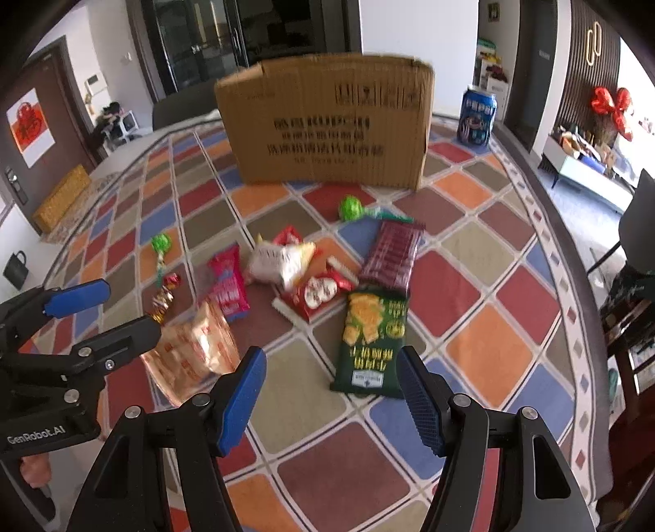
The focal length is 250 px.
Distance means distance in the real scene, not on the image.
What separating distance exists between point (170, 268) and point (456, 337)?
0.30m

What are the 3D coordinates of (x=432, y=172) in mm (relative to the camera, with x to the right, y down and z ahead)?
(140, -152, 305)

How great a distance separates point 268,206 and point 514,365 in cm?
30.4

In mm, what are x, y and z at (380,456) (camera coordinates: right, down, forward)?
(33, 116, 136)

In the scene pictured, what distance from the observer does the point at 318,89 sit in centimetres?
19.0

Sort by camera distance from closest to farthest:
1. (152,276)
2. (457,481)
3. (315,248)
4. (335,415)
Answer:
(457,481), (335,415), (315,248), (152,276)

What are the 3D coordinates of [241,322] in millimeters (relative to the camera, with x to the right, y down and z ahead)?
(-76, 34, 204)

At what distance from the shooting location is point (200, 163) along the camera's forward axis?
38.8cm

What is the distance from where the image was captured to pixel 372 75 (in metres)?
0.17

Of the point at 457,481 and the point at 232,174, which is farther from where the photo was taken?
the point at 232,174

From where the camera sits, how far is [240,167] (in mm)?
288

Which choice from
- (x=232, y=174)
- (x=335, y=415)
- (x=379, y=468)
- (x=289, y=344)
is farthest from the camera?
(x=232, y=174)

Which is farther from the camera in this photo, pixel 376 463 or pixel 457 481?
pixel 376 463

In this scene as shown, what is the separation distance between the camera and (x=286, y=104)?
0.21 m

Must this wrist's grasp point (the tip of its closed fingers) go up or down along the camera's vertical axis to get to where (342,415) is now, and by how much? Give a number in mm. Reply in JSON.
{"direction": "down", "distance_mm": 56}

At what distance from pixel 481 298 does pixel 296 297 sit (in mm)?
161

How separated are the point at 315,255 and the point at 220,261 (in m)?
0.09

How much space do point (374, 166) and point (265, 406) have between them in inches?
10.26

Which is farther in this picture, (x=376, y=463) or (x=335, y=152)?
(x=335, y=152)

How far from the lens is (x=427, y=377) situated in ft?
0.29

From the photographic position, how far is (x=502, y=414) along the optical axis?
0.207ft

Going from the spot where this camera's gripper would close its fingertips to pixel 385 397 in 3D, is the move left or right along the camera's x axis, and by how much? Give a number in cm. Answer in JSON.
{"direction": "right", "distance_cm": 3.7}

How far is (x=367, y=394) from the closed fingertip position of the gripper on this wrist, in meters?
0.06

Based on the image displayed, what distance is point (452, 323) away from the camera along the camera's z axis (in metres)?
0.19

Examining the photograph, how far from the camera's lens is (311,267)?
228 mm

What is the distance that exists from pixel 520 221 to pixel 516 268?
86mm

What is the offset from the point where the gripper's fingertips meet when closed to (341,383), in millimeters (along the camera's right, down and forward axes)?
(6, 32, 33)
